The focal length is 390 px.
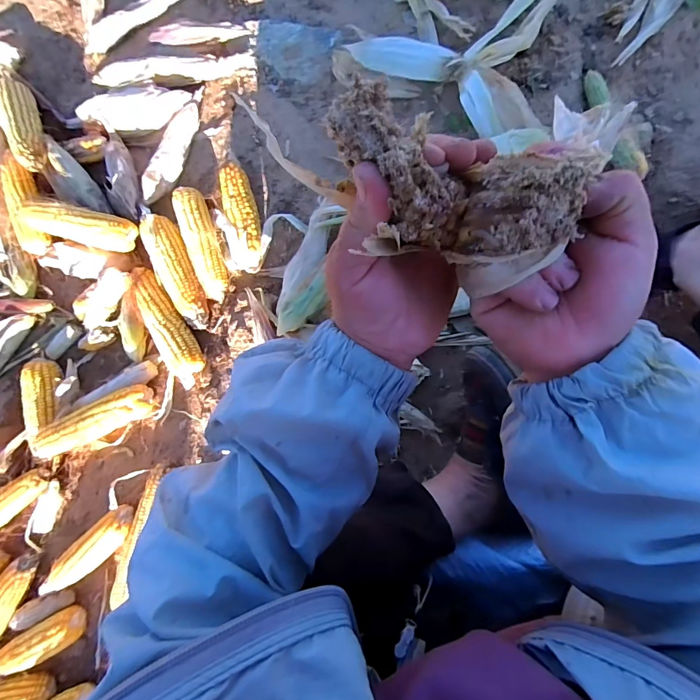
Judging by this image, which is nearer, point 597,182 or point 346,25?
point 597,182

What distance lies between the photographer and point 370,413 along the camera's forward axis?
21.3cm

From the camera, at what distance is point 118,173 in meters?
0.597

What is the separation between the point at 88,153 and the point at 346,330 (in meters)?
0.669

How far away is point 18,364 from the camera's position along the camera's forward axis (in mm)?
607

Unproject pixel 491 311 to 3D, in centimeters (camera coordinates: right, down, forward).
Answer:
(7.4, -2.0, 20.3)

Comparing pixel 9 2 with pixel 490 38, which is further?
pixel 9 2

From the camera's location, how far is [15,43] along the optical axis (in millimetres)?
722

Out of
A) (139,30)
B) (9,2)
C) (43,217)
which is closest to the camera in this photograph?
(43,217)

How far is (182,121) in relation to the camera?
2.025 feet

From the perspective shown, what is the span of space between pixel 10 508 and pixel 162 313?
355mm

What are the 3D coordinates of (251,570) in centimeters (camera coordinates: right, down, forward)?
(-5.4, 12.1, 21.4)

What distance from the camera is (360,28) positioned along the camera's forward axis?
1.984ft

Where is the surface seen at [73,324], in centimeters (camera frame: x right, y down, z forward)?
(-43.1, -4.0, 60.4)

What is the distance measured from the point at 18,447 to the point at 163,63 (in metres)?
0.625

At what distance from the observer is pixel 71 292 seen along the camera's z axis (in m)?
0.620

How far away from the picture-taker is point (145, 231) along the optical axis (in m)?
0.577

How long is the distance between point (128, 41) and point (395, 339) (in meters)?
0.824

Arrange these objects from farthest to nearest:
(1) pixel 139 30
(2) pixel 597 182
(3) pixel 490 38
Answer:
(1) pixel 139 30 → (3) pixel 490 38 → (2) pixel 597 182

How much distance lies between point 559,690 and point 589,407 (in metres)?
0.133

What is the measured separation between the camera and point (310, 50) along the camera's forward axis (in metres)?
0.618

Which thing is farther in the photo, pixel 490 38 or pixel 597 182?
pixel 490 38

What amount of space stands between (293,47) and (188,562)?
73.2 centimetres
